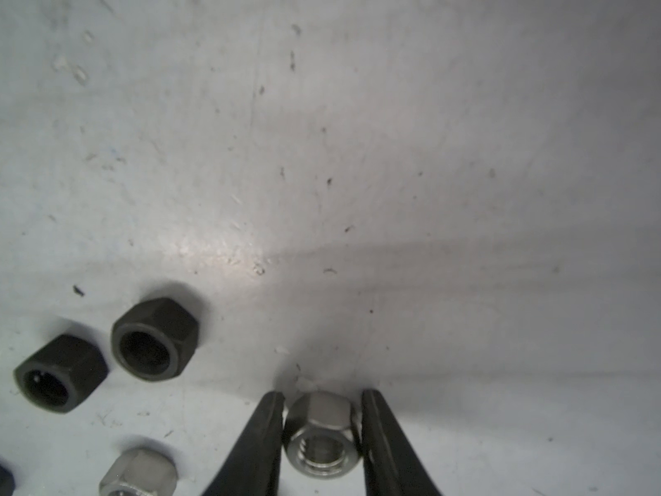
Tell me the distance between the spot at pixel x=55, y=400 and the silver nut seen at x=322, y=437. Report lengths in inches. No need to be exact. approximately 3 inches
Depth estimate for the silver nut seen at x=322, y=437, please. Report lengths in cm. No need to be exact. approximately 9 centimeters
